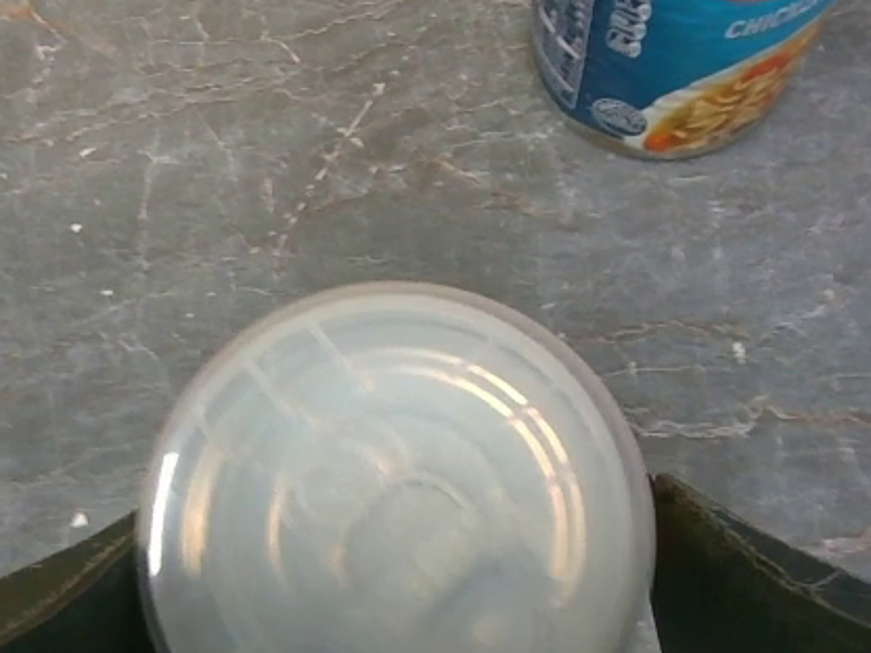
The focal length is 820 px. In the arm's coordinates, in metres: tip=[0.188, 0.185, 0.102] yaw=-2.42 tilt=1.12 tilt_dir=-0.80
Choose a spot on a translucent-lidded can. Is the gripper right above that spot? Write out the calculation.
Translucent-lidded can: at (394, 524)
Going straight down, the gripper lands at: (429, 503)
Error right in the picture: about 0.000 m
Error up in the picture: about -0.008 m
Picture right, in the arm's axes = (cos(yaw), sin(yaw)) = (cos(-2.42), sin(-2.42)) = (-0.751, -0.661)
Picture up, in the arm's axes = (-sin(yaw), cos(yaw)) = (0.661, -0.751)
Move = error right * picture right + error up * picture up = 0.000 * (-0.751, -0.661) + (-0.008) * (0.661, -0.751) = (-0.005, 0.006) m
Target = tip + move = (0.188, 0.185) + (-0.005, 0.006) = (0.183, 0.191) m
Distance to move = sqrt((-0.005)^2 + 0.006^2) = 0.008 m
Lined up (within 0.02 m)? 0.008 < 0.02, so yes
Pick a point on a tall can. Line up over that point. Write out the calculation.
Tall can: at (679, 15)
Going straight down, the gripper lands at: (429, 503)
Error right in the picture: about 0.056 m
Error up in the picture: about 0.117 m
Picture right, in the arm's axes = (cos(yaw), sin(yaw)) = (cos(-2.42), sin(-2.42)) = (-0.751, -0.661)
Picture up, in the arm's axes = (-sin(yaw), cos(yaw)) = (0.661, -0.751)
Move = error right * picture right + error up * picture up = 0.056 * (-0.751, -0.661) + 0.117 * (0.661, -0.751) = (0.035, -0.125) m
Target = tip + move = (0.188, 0.185) + (0.035, -0.125) = (0.223, 0.060) m
Distance to move = sqrt(0.035^2 + (-0.125)^2) = 0.130 m
Already lined up (within 0.02 m)? 0.130 >= 0.02, so no
